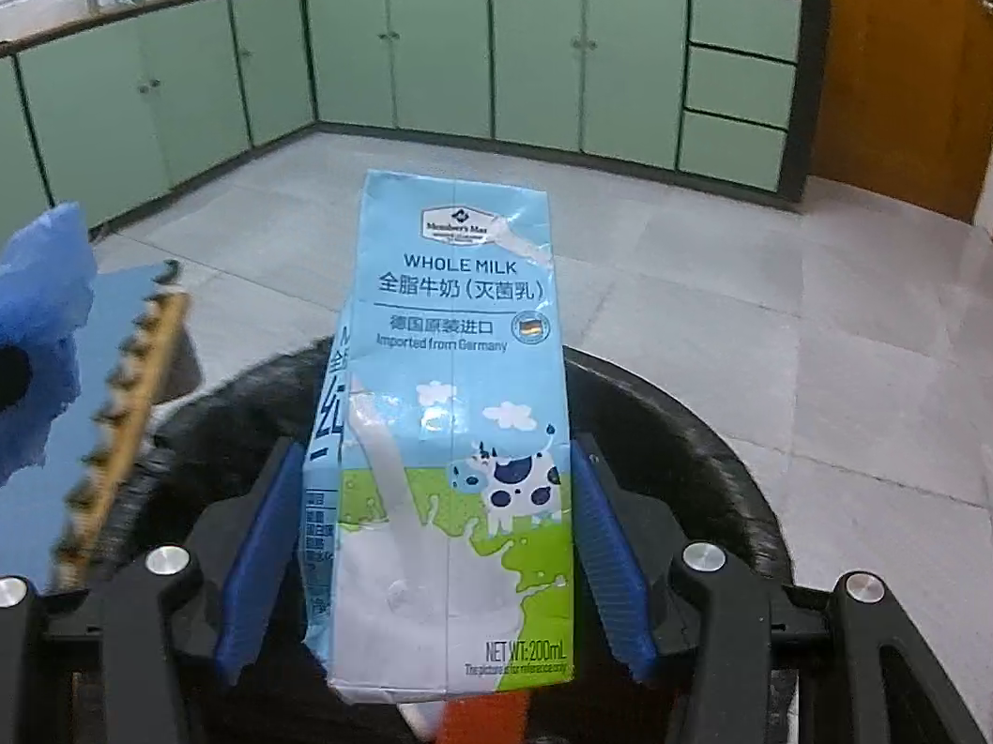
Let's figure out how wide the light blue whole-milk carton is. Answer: About 54 mm.
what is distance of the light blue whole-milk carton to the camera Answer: About 113 mm.
